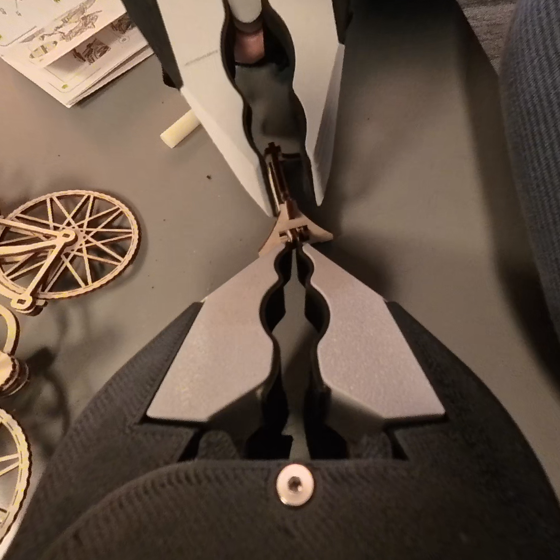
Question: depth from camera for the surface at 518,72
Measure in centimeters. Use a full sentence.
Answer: In camera coordinates, the surface at 518,72 has a depth of 13.3 centimeters.

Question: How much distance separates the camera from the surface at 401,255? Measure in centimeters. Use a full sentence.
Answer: From where the picture was taken, the surface at 401,255 is about 15.6 centimeters away.

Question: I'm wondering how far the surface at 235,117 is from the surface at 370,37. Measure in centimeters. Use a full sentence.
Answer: The 3D distance between the surface at 370,37 and the surface at 235,117 comes to 15.4 centimeters.

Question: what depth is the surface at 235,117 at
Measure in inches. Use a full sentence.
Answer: The surface at 235,117 lies at roughly 5.1 inches from the camera.

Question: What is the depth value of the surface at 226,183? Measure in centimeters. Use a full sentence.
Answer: The camera sees the surface at 226,183 at a depth of 18.2 centimeters.

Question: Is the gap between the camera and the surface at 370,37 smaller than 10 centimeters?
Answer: nope

